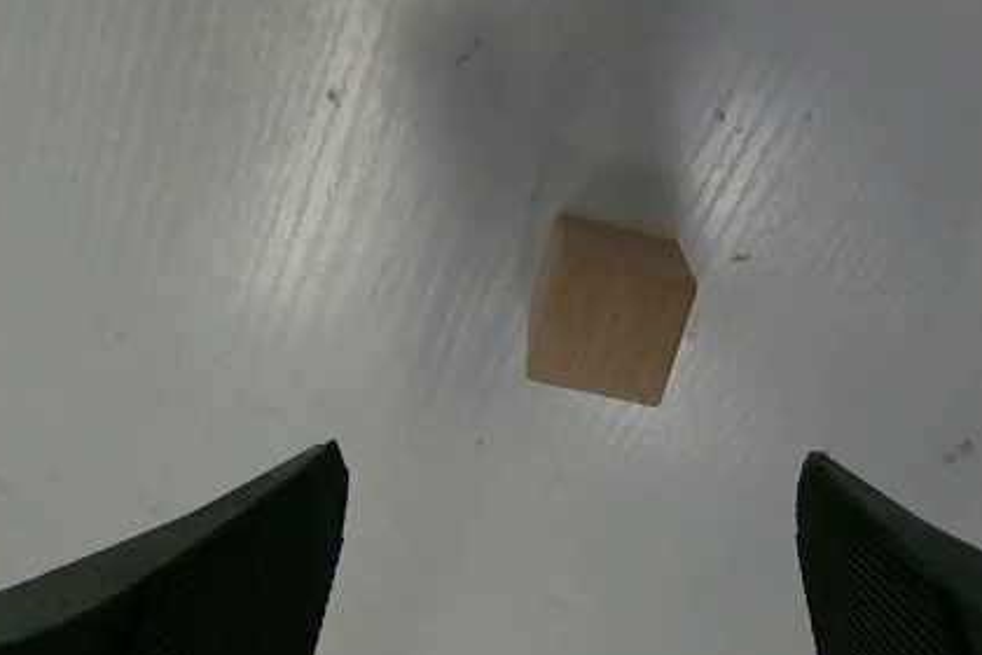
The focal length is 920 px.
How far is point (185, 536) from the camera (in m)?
0.104
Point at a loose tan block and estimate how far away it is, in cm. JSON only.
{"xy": [611, 309], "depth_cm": 18.7}
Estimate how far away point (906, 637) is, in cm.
9.8
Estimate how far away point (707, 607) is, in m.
0.261
